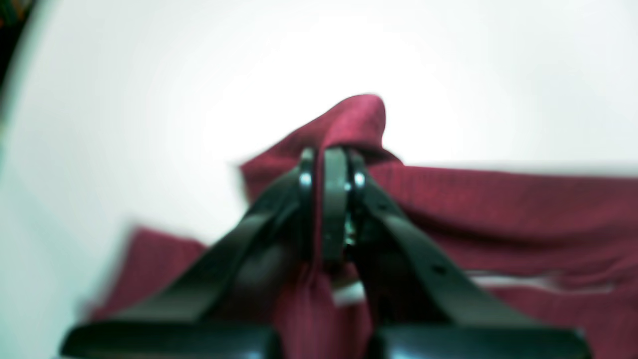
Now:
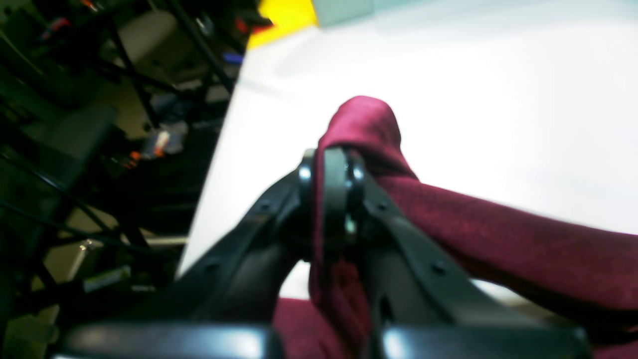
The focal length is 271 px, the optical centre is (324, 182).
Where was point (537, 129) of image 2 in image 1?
[533, 41]
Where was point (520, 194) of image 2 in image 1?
[501, 121]
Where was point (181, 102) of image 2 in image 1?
out of view
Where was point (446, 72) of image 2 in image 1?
out of view
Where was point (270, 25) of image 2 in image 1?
out of view
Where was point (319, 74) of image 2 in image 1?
out of view
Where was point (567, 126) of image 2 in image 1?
[567, 45]
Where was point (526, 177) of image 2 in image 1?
[511, 100]
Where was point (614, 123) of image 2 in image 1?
[616, 51]
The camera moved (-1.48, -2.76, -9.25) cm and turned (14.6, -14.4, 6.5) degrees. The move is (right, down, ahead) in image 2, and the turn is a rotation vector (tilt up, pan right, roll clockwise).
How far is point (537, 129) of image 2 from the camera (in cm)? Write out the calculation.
Same point in image 1: (533, 41)
Lens distortion: small
Without the rotation = (533, 41) rotated by (-14.6, 14.4, -6.5) degrees = (615, 68)
Disparity in x = 615 − 537 = 78 px
Pixels from centre = 615 − 324 = 291 px
Depth = (focal length × move right − pixels from centre × move ahead) ÷ disparity = (271 × (-1.48) − 291 × (-9.25)) ÷ 78 = (-401.08 − (-2691.75)) ÷ 78 = 2290.67 ÷ 78 = 29.4 cm
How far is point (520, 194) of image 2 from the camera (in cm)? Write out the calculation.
Same point in image 1: (501, 121)
Lens distortion: small
Without the rotation = (501, 121) rotated by (-14.6, 14.4, -6.5) degrees = (603, 158)
Disparity in x = 603 − 520 = 83 px
Pixels from centre = 603 − 324 = 279 px
Depth = (focal length × move right − pixels from centre × move ahead) ÷ disparity = (271 × (-1.48) − 279 × (-9.25)) ÷ 83 = (-401.08 − (-2580.75)) ÷ 83 = 2179.67 ÷ 83 = 26.3 cm
